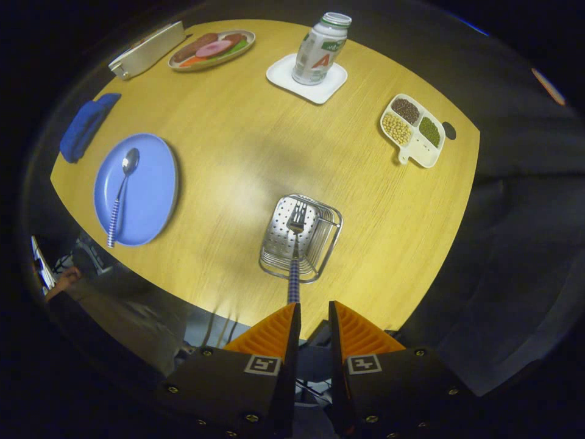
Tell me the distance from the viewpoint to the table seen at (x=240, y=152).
29.1 cm.
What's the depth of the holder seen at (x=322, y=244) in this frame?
31.5 cm.
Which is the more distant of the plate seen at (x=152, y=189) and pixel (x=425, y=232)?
Pixel (x=425, y=232).
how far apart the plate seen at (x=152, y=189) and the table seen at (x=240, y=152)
16.6 cm.
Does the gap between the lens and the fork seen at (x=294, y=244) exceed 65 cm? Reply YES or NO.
NO.
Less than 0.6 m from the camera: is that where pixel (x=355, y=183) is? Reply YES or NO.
YES.
